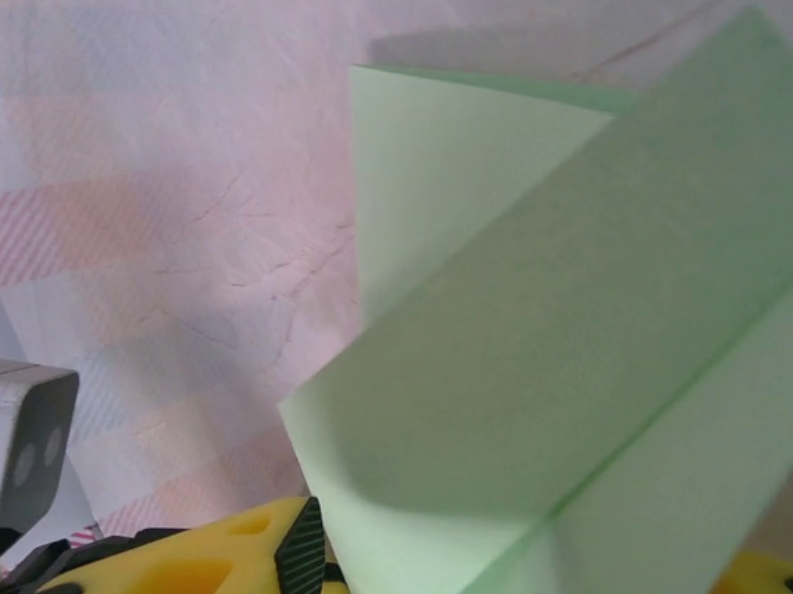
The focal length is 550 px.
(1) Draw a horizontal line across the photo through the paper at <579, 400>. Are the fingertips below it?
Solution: Yes.
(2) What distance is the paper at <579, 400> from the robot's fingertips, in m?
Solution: 0.038 m.
